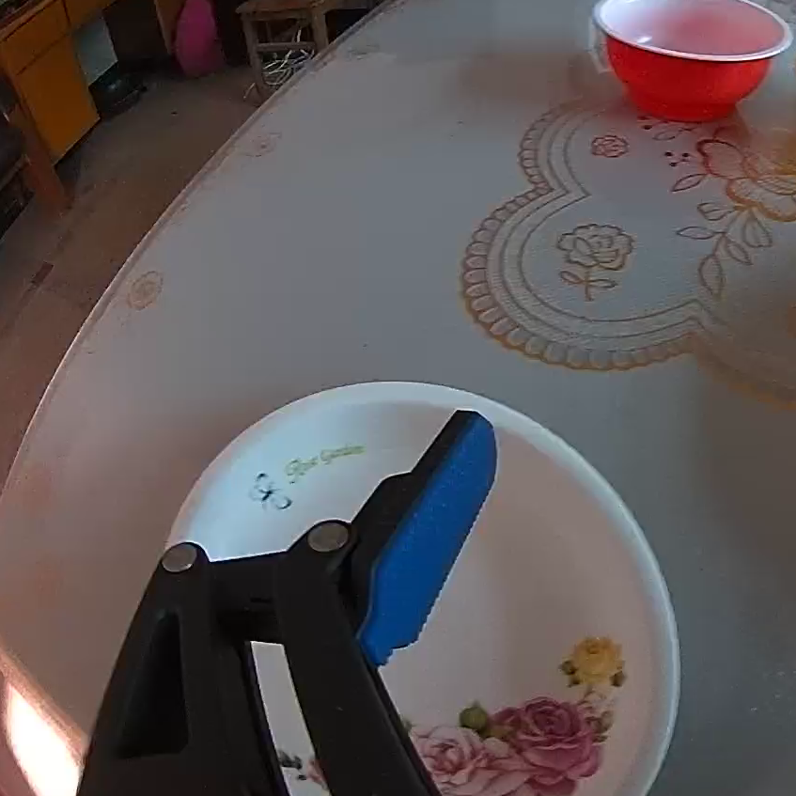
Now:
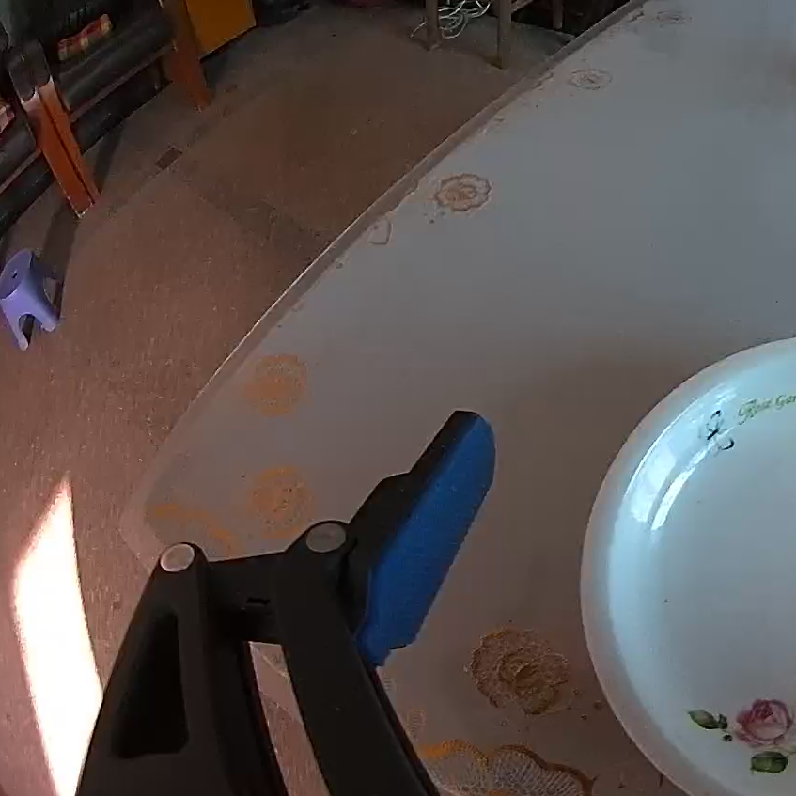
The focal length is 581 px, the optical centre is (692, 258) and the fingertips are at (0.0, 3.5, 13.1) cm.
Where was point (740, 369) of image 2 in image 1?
[269, 430]
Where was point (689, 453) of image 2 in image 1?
[245, 517]
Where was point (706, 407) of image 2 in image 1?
[246, 471]
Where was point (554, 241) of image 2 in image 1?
[199, 321]
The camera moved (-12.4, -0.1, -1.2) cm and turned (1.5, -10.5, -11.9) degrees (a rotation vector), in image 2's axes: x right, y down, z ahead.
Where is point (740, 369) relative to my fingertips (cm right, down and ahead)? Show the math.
In image 1: (269, 430)
Lens distortion: too large to triangulate
Depth ≈ 16.7 cm
Right of the camera = (x - centre x) · depth / focal length = (740 - 692) · 16.7 / 581 = 1.4 cm
Down from the camera = (y - centre y) · depth / focal length = (369 - 258) · 16.7 / 581 = 3.2 cm
From the fingertips = (right, down, depth) - fingertips = (1.4, 3.2, 16.7) - (0.0, 3.5, 13.1) = (1.4, -0.3, 3.6) cm
Would the fingertips close on that exact spot? no
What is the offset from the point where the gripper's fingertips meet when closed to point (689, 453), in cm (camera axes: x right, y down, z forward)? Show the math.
In image 1: (245, 517)
Lens distortion: too large to triangulate
Depth ≈ 15.8 cm
Right of the camera ≈ -0.1 cm
Down from the camera ≈ 5.5 cm
From the fingertips = (right, down, depth) - fingertips = (-0.1, 5.5, 15.8) - (0.0, 3.5, 13.1) = (-0.1, 2.0, 2.7) cm
Would the fingertips close on that exact spot? no
